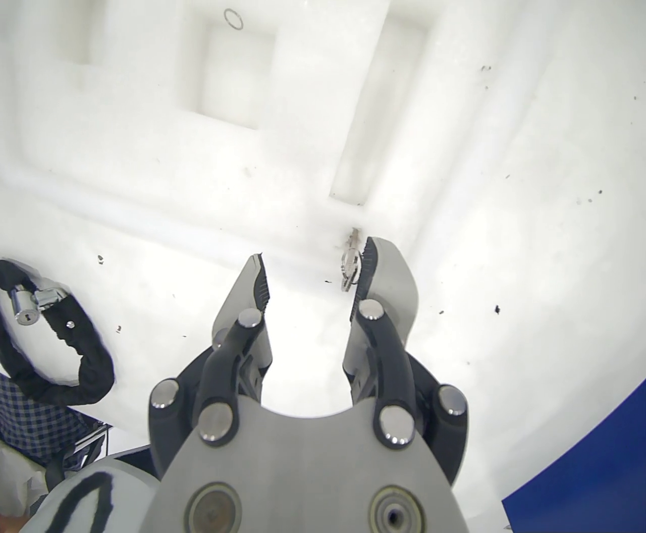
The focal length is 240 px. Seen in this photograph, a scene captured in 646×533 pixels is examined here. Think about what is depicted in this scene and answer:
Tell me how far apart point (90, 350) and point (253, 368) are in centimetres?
28.7

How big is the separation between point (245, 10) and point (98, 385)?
1.244 feet

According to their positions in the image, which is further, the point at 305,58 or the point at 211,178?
the point at 211,178

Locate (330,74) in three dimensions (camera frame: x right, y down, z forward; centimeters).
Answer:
(0.7, -9.1, 11.8)

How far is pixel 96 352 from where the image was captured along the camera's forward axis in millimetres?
251

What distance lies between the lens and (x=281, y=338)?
22.6cm

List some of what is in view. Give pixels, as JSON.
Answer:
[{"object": "short silver cylinder", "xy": [25, 307]}, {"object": "thin little ring", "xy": [233, 19]}]

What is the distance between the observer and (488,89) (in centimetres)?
10.9

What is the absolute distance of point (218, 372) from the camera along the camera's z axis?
0.226 feet

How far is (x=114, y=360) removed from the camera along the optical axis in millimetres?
269

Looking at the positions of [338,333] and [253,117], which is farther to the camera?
[338,333]

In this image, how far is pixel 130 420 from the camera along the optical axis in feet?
1.040

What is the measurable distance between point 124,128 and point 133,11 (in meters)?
0.062

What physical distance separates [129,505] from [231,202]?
0.507 meters

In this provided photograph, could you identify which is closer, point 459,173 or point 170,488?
point 170,488

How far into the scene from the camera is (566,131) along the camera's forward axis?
0.133 meters

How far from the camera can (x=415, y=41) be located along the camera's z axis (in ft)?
0.354

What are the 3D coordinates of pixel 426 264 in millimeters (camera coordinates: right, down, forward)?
(67, 5, 145)
